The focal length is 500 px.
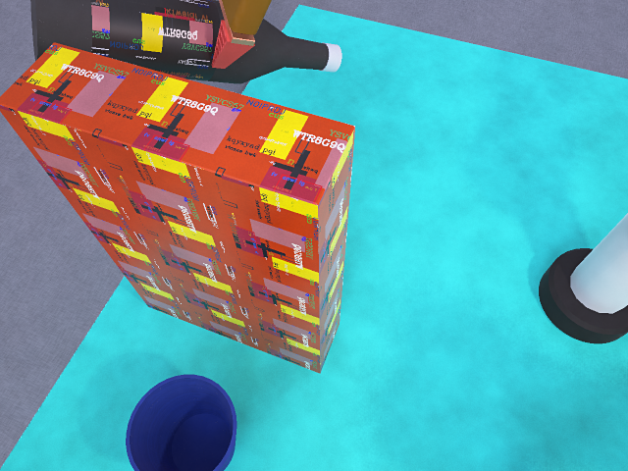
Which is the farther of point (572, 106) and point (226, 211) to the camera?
point (572, 106)

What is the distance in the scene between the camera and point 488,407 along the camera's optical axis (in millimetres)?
476

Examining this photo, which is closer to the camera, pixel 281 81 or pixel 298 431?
pixel 298 431

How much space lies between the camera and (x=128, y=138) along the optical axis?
0.27m

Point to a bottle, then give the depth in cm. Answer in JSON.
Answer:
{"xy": [171, 38], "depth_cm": 44.3}

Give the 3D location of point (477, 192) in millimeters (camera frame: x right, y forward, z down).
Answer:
(198, 605, -52)

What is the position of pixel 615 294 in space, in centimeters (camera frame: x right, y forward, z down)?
(27.4, 45.4, 5.4)

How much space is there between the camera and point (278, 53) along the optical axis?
20.12 inches

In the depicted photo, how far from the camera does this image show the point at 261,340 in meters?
0.47

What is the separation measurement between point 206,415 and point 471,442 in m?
0.25

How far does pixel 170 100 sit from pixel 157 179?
0.04m

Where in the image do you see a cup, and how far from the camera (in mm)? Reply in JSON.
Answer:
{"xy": [183, 427], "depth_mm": 467}

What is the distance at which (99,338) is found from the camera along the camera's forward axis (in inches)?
20.35

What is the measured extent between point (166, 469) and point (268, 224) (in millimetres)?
270

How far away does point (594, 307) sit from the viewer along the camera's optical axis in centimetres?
48.4

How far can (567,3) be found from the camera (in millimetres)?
1878

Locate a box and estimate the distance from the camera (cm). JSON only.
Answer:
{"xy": [198, 194], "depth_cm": 28.0}

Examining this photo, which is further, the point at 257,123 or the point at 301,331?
the point at 301,331

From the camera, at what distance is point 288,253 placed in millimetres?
299

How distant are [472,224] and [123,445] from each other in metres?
0.43
